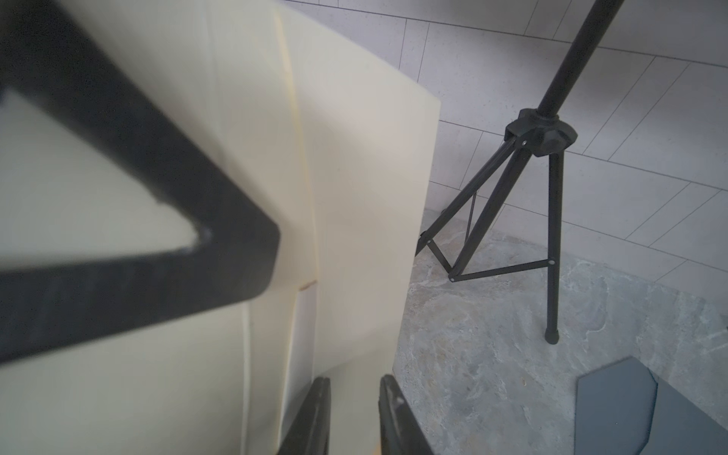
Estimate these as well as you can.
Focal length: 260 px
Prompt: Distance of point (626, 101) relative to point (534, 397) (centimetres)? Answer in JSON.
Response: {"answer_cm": 42.1}

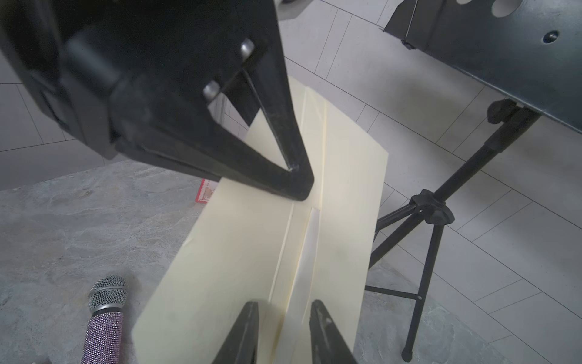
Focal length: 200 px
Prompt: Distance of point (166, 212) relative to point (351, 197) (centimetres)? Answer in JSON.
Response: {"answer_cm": 48.3}

